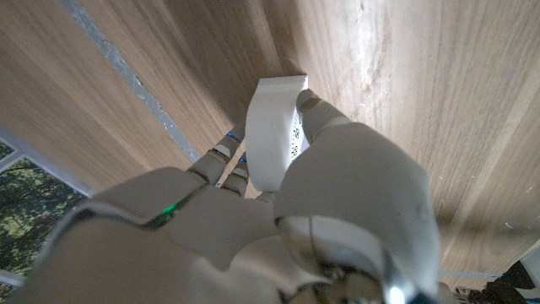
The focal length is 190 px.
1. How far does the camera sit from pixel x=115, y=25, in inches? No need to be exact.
7 in
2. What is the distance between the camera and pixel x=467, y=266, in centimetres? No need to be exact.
39 cm
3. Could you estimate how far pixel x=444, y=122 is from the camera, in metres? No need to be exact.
0.19 m
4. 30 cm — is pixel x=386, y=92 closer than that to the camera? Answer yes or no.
Yes
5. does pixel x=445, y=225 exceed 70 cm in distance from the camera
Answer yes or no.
No
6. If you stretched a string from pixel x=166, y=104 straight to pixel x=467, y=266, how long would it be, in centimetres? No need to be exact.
61 cm
